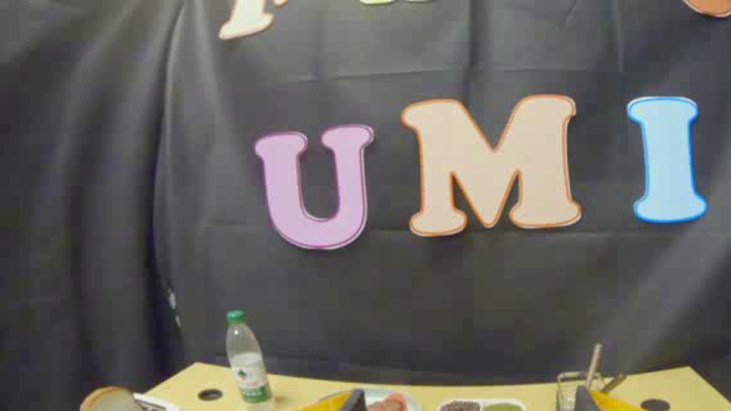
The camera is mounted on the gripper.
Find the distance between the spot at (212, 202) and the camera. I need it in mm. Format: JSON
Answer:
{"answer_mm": 1060}
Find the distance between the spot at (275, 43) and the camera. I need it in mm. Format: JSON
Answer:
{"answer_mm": 999}
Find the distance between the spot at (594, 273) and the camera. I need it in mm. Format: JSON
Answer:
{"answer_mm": 789}
